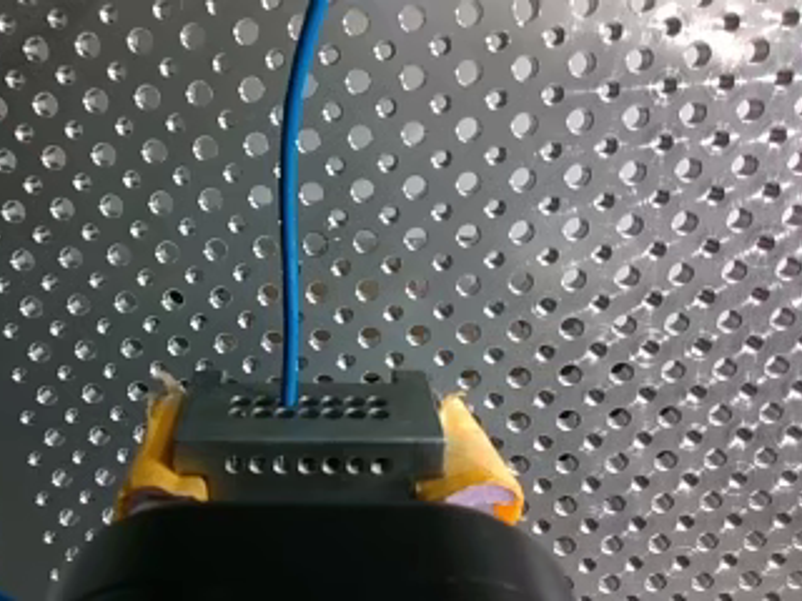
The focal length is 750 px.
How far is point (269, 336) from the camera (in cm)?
31.5
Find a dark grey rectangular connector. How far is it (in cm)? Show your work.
Pixel: (347, 446)
Edge pixels: (176, 435), (442, 435)
Span in pixels = 442 - 176 = 266 px
True span ≈ 4.0 cm
Depth = focal length * true span / span in pixels = 750 * 4.0 / 266 = 11.3 cm
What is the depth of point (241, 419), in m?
0.119
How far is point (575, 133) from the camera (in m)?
0.281
